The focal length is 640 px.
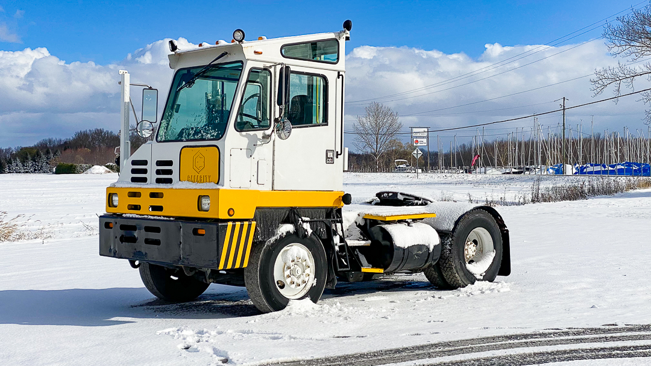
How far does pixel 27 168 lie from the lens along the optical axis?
78.3 metres

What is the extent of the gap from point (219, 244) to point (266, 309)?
3.11 ft

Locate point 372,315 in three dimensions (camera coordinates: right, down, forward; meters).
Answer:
(0.49, 1.40, 6.74)

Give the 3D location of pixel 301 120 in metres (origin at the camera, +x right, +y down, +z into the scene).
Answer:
(-0.26, -0.69, 7.08)

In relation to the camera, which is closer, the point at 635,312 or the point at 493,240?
the point at 635,312

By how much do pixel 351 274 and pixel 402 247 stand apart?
2.32 ft

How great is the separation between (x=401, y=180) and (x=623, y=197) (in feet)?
67.0

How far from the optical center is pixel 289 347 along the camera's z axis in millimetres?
5352

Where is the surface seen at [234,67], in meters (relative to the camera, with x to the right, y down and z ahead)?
(-0.96, -1.21, 6.75)

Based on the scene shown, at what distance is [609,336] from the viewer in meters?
5.62

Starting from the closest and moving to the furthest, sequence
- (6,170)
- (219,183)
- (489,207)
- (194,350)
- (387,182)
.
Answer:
(194,350) < (219,183) < (489,207) < (387,182) < (6,170)

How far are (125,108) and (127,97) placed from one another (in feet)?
0.39

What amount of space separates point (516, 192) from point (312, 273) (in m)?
27.3

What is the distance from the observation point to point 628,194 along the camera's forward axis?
27.8 m

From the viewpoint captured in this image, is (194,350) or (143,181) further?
(143,181)

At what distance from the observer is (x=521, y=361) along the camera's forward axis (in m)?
4.89

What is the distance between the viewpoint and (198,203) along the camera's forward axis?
625 cm

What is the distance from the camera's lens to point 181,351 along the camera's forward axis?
524 centimetres

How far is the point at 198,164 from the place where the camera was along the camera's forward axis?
254 inches

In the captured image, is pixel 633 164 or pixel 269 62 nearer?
pixel 269 62

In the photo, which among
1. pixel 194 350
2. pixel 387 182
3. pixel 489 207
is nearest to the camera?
pixel 194 350

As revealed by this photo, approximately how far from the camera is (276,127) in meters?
6.67

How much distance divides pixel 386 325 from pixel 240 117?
2548mm
